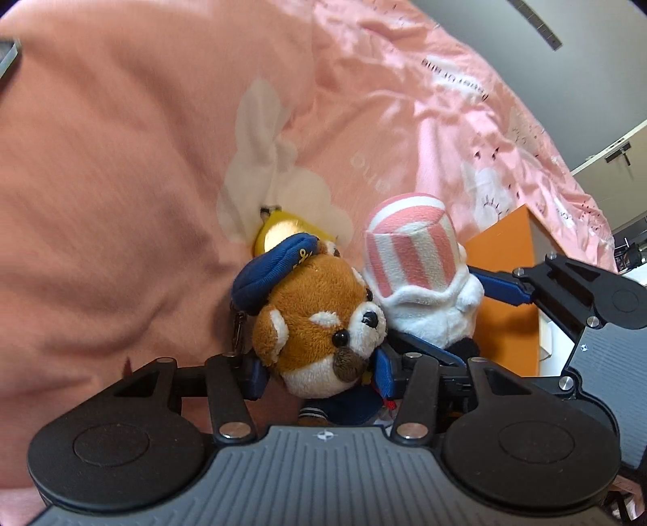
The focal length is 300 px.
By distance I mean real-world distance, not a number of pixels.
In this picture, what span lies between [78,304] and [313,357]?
3.59 inches

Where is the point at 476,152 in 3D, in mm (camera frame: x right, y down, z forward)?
(236, -184, 400)

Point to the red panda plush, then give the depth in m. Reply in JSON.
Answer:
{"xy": [319, 328], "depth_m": 0.115}

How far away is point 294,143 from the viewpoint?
0.769 ft

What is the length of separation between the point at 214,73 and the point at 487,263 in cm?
27.7

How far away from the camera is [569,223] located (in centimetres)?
66.7

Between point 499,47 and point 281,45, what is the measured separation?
191.9 cm

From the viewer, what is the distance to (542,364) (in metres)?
0.335

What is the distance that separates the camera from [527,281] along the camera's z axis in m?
0.151

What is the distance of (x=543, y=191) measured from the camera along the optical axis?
640 mm

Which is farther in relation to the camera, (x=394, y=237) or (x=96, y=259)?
(x=394, y=237)

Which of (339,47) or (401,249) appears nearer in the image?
(401,249)

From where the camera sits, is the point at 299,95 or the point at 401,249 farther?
the point at 299,95

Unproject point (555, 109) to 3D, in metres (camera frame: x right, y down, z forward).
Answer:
(1.520, -1.060, 1.323)

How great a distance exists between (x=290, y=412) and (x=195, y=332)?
0.084 meters

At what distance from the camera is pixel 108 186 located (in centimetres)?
8.7

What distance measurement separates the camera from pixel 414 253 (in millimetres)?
148

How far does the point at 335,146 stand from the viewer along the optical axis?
10.28 inches
